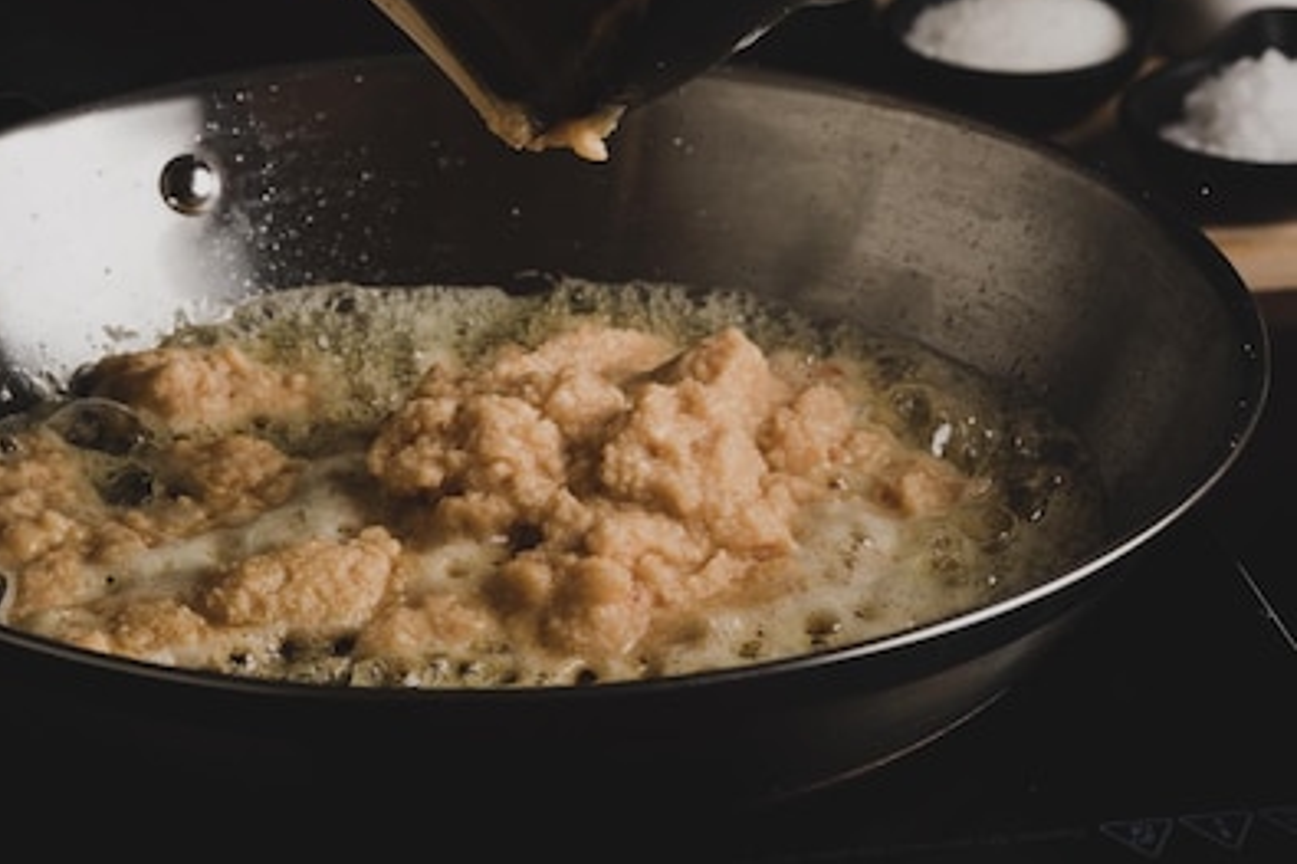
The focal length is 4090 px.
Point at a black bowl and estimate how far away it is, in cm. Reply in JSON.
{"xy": [1016, 83], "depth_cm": 106.7}
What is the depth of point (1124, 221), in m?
0.799
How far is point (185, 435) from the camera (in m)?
0.806
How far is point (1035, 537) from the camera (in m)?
0.763
